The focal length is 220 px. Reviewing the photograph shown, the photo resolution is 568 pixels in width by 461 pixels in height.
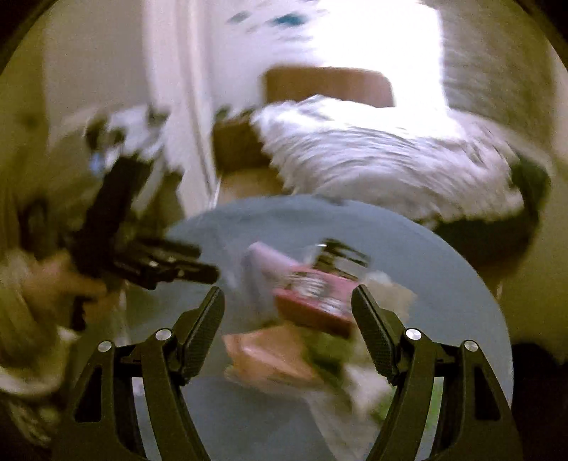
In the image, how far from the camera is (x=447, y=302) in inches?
8.02

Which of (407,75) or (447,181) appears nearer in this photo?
(447,181)

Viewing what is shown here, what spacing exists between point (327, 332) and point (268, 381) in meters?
0.07

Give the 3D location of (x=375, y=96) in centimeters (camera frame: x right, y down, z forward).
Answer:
(105.6, -164.3, 203.9)

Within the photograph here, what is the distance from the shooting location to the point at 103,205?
5.40 inches

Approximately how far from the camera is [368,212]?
0.35 meters

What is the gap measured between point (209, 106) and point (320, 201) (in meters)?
2.07

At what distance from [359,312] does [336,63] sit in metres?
2.72

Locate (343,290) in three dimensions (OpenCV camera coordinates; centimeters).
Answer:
(5.4, 5.1, 19.7)

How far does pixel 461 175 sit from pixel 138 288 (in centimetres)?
101.5

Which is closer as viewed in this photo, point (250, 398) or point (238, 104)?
point (250, 398)

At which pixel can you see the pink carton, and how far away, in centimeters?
[312,301], 19.2 centimeters

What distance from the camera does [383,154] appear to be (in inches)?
39.06

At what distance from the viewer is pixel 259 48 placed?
1657 millimetres

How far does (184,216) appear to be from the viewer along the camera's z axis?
0.85m

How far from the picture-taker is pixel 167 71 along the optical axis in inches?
28.35

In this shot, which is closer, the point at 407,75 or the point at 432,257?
the point at 432,257

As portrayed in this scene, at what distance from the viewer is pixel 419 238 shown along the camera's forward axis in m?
0.29
